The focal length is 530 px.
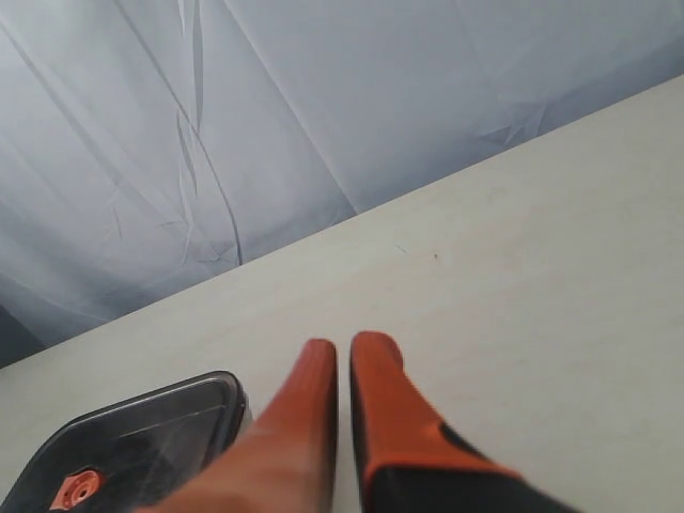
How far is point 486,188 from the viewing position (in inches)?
23.72

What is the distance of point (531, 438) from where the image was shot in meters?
0.319

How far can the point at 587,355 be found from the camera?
0.347 metres

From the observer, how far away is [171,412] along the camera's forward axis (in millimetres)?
432

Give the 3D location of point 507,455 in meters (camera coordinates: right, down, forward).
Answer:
(0.100, 0.133, 0.318)

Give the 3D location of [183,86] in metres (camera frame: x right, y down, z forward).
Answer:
(-0.205, -0.194, 0.691)

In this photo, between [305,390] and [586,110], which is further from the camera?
[586,110]

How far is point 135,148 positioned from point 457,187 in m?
0.456

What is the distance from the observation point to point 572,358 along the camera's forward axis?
1.154 ft

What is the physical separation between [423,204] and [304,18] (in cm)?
26.3

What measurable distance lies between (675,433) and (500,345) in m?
0.130

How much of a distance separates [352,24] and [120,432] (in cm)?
48.9

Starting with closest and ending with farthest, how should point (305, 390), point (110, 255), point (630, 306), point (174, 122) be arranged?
point (305, 390) < point (630, 306) < point (174, 122) < point (110, 255)

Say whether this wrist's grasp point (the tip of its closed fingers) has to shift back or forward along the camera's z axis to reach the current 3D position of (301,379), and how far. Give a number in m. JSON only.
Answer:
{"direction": "back", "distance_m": 0.024}

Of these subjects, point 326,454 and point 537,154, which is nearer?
point 326,454

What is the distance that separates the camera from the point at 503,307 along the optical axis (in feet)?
1.398

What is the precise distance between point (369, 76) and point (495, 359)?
1.302 ft

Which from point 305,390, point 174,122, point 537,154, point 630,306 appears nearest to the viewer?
point 305,390

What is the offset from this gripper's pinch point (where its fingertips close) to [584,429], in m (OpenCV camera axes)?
(0.139, 0.079, 0.187)

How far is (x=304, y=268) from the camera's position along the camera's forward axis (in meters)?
0.681

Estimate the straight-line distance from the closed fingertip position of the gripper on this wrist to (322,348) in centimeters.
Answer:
1.6

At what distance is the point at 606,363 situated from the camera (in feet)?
1.100

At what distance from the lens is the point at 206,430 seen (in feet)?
1.391

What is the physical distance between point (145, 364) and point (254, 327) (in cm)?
17.8

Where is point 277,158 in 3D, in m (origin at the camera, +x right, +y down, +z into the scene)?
(-0.087, -0.105, 0.731)

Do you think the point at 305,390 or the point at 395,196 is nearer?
the point at 305,390

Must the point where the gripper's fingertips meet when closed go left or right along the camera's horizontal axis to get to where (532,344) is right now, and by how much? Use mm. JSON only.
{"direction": "right", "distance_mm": 136}
